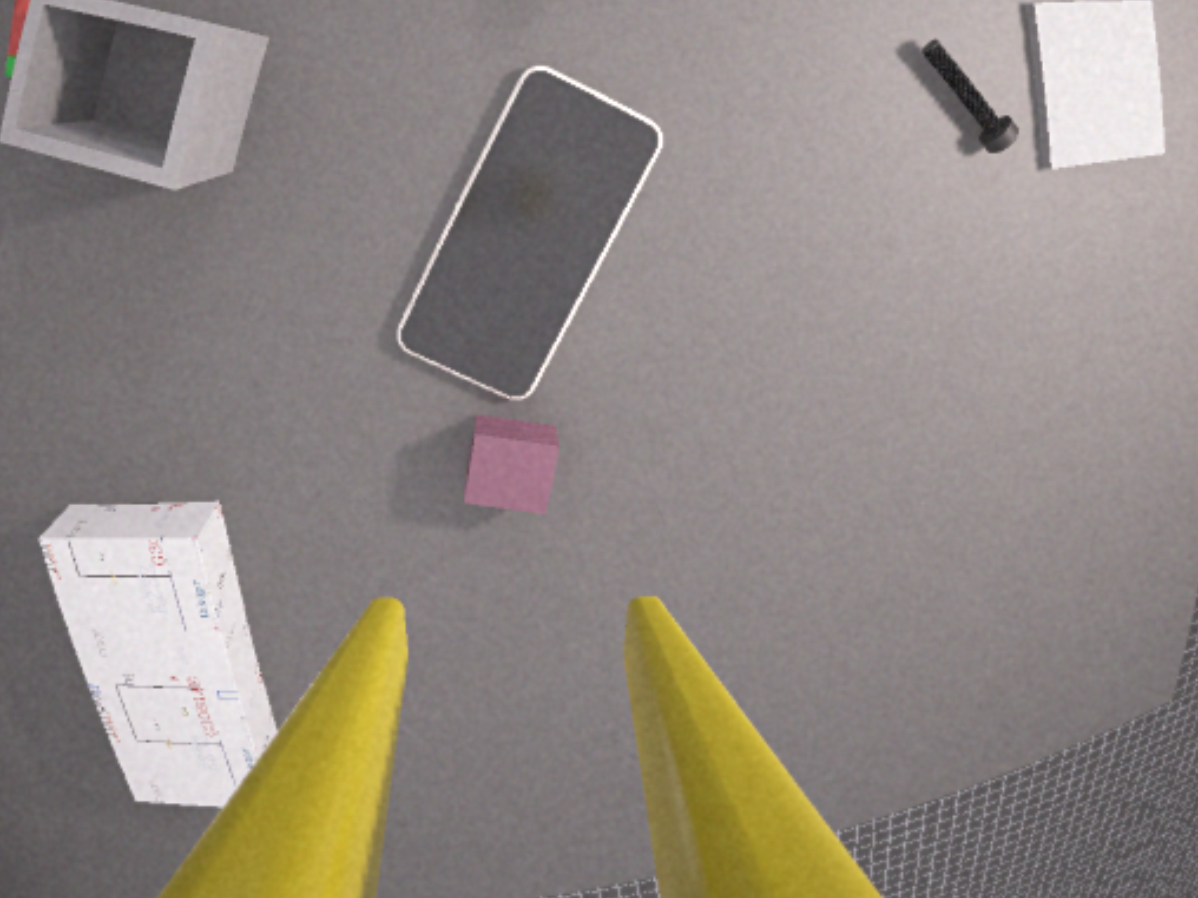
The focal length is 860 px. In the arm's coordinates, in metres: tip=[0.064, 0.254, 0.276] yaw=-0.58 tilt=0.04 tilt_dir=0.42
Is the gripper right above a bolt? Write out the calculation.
Bolt: at (972, 100)
Where the gripper would land: (500, 277)
Gap right in the picture ~ 0.248 m
Gap up in the picture ~ 0.101 m
Picture right, in the arm's axes = (cos(yaw), sin(yaw)) = (cos(-0.58), sin(-0.58)) = (0.836, -0.548)
Picture up, in the arm's axes = (-sin(yaw), cos(yaw)) = (0.548, 0.836)
Move = gap right * picture right + gap up * picture up = 0.248 * (0.836, -0.548) + 0.101 * (0.548, 0.836) = (0.263, -0.051) m
Target = tip + move = (0.064, 0.254) + (0.263, -0.051) = (0.327, 0.203) m
Distance to move = sqrt(0.263**2 + (-0.051)**2) = 0.268 m
Lined up (within 0.02 m)? 0.268 >= 0.02, so no
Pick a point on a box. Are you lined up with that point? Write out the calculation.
Box: at (163, 644)
Where the gripper would land: (500, 277)
Gap right in the picture ~ -0.198 m
Gap up in the picture ~ -0.200 m
Picture right, in the arm's axes = (cos(yaw), sin(yaw)) = (cos(-0.58), sin(-0.58)) = (0.836, -0.548)
Picture up, in the arm's axes = (-sin(yaw), cos(yaw)) = (0.548, 0.836)
Move = gap right * picture right + gap up * picture up = -0.198 * (0.836, -0.548) + (-0.200) * (0.548, 0.836) = (-0.275, -0.059) m
Target = tip + move = (0.064, 0.254) + (-0.275, -0.059) = (-0.211, 0.195) m
Distance to move = sqrt((-0.275)**2 + (-0.059)**2) = 0.281 m
Lined up (within 0.02 m)? 0.281 >= 0.02, so no
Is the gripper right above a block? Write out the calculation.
Block: at (510, 465)
Where the gripper would land: (500, 277)
Gap right in the picture ~ 0.004 m
Gap up in the picture ~ -0.093 m
Picture right, in the arm's axes = (cos(yaw), sin(yaw)) = (cos(-0.58), sin(-0.58)) = (0.836, -0.548)
Picture up, in the arm's axes = (-sin(yaw), cos(yaw)) = (0.548, 0.836)
Move = gap right * picture right + gap up * picture up = 0.004 * (0.836, -0.548) + (-0.093) * (0.548, 0.836) = (-0.048, -0.080) m
Target = tip + move = (0.064, 0.254) + (-0.048, -0.080) = (0.016, 0.174) m
Distance to move = sqrt((-0.048)**2 + (-0.080)**2) = 0.093 m
Lined up (within 0.02 m)? 0.093 >= 0.02, so no
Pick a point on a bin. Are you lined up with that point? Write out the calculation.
Bin: at (130, 88)
Where the gripper would land: (500, 277)
Gap right in the picture ~ -0.191 m
Gap up in the picture ~ 0.105 m
Picture right, in the arm's axes = (cos(yaw), sin(yaw)) = (cos(-0.58), sin(-0.58)) = (0.836, -0.548)
Picture up, in the arm's axes = (-sin(yaw), cos(yaw)) = (0.548, 0.836)
Move = gap right * picture right + gap up * picture up = -0.191 * (0.836, -0.548) + 0.105 * (0.548, 0.836) = (-0.102, 0.192) m
Target = tip + move = (0.064, 0.254) + (-0.102, 0.192) = (-0.038, 0.446) m
Distance to move = sqrt((-0.102)**2 + 0.192**2) = 0.217 m
Lined up (within 0.02 m)? 0.217 >= 0.02, so no
